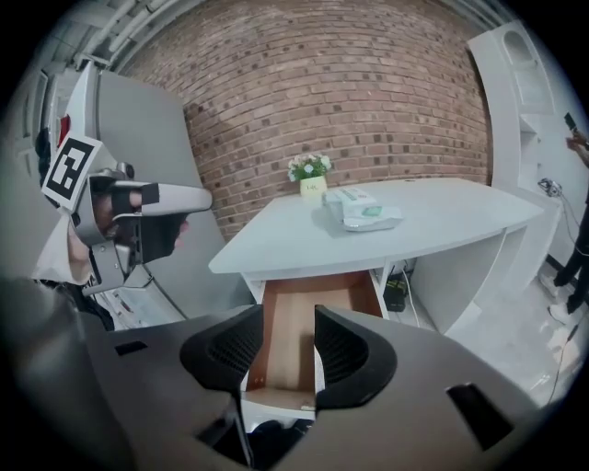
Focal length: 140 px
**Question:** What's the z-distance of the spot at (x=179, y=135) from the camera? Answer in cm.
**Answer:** 48.6cm

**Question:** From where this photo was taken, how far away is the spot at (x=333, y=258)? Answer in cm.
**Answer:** 19.0cm

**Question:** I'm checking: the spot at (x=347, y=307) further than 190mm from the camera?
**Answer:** yes

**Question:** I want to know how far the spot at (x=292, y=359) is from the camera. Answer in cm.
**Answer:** 27.8cm

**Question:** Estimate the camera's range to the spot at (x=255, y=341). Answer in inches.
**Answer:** 3.7in

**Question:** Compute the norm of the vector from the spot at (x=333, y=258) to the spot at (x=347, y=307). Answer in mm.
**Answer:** 229mm

